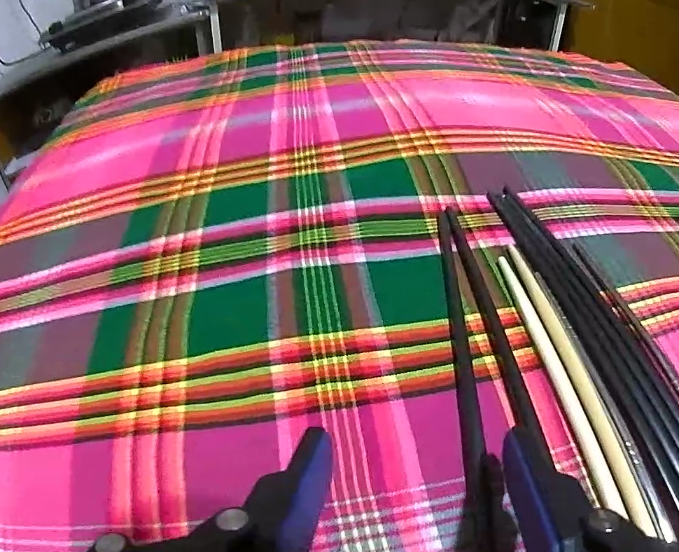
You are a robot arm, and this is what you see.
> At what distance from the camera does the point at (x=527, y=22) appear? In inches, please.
approx. 51.1 in
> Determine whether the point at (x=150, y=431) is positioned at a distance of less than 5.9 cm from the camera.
no
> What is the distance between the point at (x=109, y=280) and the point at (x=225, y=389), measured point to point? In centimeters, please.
approx. 9.4 cm
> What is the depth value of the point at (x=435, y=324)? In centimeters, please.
approx. 16.2 cm
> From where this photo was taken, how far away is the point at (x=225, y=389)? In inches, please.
approx. 5.8 in
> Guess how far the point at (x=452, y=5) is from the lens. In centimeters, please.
approx. 125.4 cm
